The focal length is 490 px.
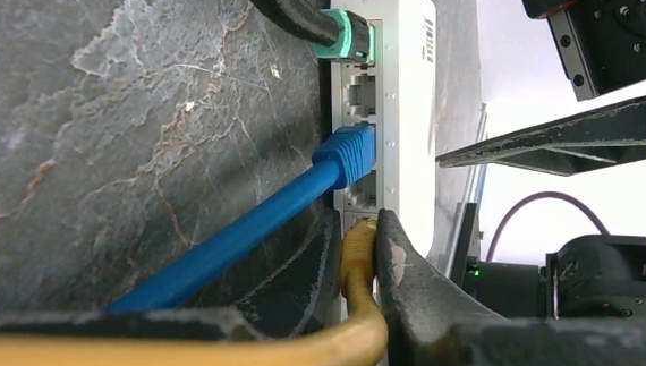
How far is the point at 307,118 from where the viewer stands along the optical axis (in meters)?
0.148

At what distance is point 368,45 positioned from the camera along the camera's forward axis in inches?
5.57

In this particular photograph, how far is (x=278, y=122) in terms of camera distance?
13.2cm

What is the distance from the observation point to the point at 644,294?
1.056 ft

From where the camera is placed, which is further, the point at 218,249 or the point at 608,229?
the point at 608,229

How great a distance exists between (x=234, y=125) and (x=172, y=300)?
0.141 feet

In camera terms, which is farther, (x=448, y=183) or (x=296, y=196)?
(x=448, y=183)

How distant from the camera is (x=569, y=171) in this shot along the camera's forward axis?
0.216 metres

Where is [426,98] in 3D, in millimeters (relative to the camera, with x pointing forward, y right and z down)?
(180, 39, -32)

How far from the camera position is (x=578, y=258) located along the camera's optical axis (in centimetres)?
36.4

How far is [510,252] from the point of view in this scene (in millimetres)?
742

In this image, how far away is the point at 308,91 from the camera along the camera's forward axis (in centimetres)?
14.9

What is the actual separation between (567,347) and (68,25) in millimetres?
76

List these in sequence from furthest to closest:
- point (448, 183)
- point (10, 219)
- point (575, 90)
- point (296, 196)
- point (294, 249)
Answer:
point (448, 183) → point (575, 90) → point (294, 249) → point (296, 196) → point (10, 219)

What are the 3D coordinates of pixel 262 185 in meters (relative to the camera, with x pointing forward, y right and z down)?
(0.126, -0.015, 0.000)

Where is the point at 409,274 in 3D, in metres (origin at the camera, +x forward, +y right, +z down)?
(0.094, 0.017, 0.018)

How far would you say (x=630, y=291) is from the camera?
326mm

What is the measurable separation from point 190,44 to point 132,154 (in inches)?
1.04

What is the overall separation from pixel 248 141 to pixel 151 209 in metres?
0.035

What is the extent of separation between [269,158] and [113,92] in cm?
5.1

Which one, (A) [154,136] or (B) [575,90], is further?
(B) [575,90]

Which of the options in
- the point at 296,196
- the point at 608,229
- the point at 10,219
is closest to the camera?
the point at 10,219

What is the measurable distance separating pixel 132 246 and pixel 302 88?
0.074m
